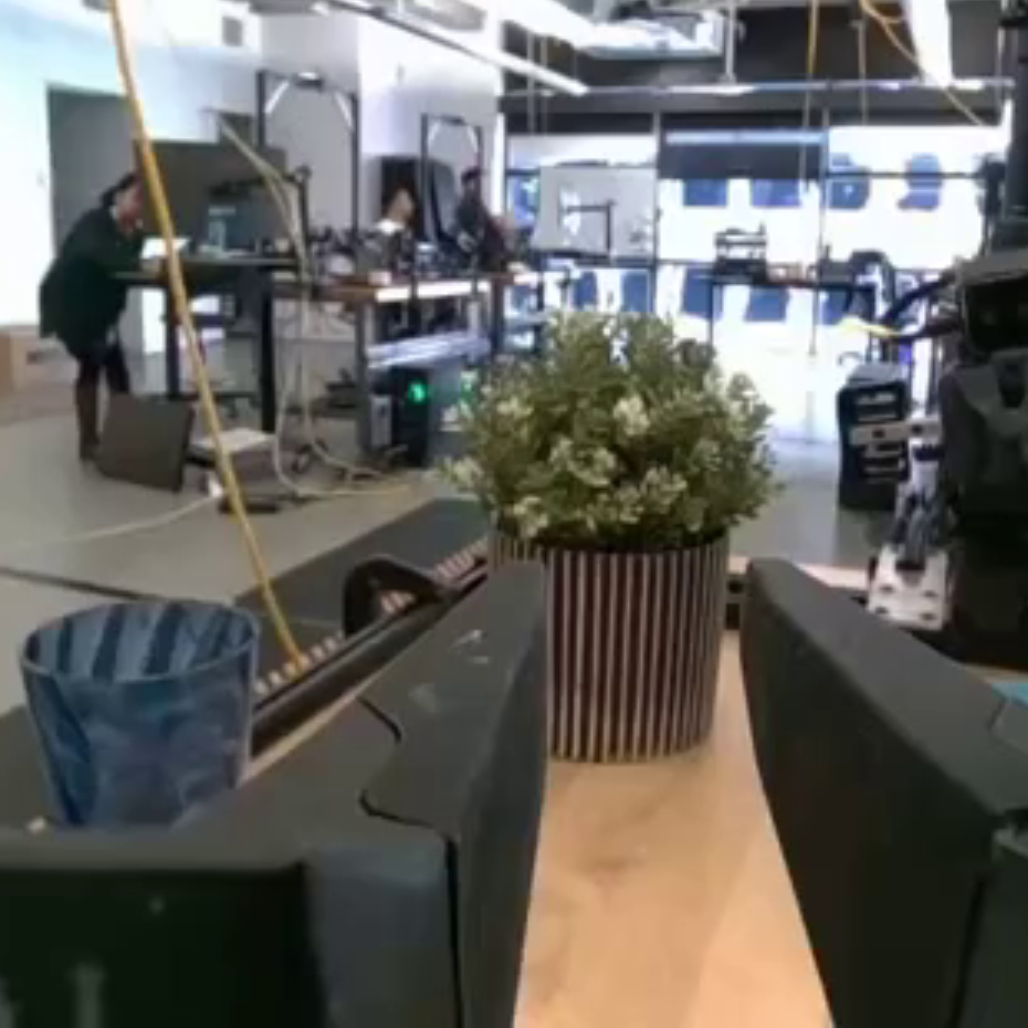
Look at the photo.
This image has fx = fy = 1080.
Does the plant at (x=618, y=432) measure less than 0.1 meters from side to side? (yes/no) No
